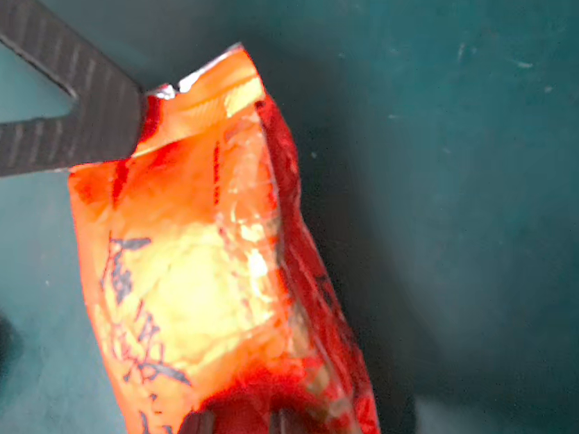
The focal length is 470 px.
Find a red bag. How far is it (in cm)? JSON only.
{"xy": [216, 316], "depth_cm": 8.9}
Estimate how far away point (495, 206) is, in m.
0.10
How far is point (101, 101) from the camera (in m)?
0.10
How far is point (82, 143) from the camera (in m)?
0.10
